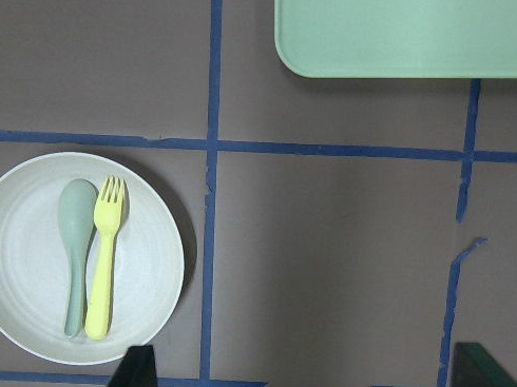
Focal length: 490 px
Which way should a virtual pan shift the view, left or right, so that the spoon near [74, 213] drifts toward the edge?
Right
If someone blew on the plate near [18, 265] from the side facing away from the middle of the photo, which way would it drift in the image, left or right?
Right
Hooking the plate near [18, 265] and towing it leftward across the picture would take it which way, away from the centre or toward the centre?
Away from the centre
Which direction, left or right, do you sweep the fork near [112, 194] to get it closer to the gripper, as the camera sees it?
Right
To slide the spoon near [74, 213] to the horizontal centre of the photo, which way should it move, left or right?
Right
